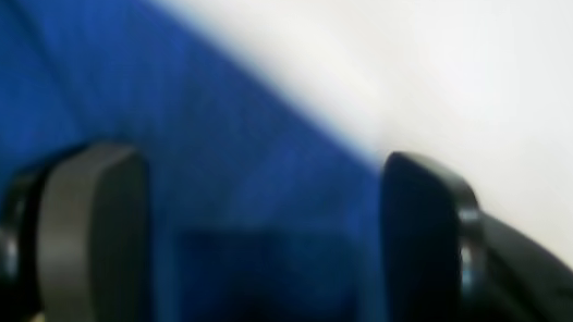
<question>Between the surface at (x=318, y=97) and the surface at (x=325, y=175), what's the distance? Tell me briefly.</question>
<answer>Best guess: 17 mm.</answer>
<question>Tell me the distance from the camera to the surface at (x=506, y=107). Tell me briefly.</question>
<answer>About 121 mm from the camera.</answer>
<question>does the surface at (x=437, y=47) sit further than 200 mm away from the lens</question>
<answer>No.</answer>
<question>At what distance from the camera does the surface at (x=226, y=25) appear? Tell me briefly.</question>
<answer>Close to 116 mm.</answer>
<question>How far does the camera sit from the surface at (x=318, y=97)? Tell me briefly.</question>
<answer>Close to 116 mm.</answer>
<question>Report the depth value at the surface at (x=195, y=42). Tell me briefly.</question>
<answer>113 mm, roughly.</answer>
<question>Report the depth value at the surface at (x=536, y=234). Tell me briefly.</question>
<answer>About 120 mm from the camera.</answer>
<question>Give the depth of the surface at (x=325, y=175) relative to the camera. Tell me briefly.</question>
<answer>108 mm.</answer>
